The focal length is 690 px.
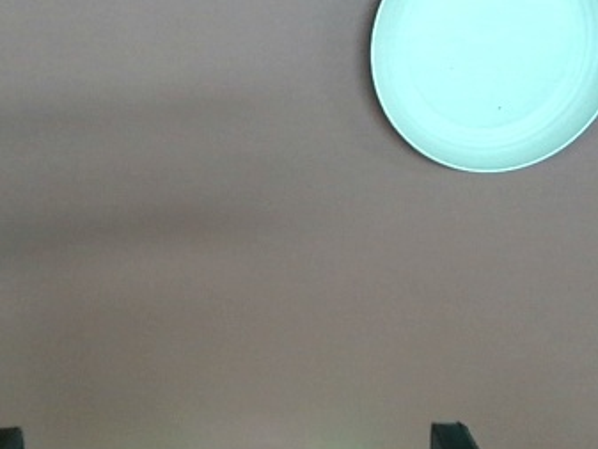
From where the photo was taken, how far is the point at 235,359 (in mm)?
724

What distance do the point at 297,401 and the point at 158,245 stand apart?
0.227m

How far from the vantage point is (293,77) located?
626mm

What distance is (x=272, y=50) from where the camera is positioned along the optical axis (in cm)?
61.6

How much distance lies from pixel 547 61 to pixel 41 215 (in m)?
0.499

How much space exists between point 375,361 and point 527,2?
1.256ft

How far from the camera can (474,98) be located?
0.635 metres

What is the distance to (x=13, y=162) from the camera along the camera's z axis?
25.28 inches

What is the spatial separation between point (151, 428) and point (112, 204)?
25.7 centimetres

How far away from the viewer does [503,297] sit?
0.711 meters

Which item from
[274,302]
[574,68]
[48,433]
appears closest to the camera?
[574,68]

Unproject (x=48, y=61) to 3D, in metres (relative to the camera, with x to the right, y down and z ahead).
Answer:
(-0.229, -0.149, 0.611)

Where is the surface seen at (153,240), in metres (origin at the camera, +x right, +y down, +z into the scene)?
(-0.144, 0.015, 0.675)

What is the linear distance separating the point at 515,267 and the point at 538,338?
0.087 meters

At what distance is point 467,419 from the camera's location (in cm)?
76.0

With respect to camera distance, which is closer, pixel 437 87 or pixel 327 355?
pixel 437 87

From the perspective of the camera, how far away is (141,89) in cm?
62.4

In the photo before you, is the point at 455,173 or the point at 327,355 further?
the point at 327,355

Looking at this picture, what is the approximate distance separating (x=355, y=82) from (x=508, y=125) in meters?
0.149

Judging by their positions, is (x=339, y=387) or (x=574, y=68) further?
(x=339, y=387)

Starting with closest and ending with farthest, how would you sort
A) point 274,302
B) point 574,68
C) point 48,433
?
1. point 574,68
2. point 274,302
3. point 48,433

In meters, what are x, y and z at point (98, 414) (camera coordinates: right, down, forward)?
(-0.216, 0.204, 0.741)

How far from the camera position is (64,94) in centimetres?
62.3
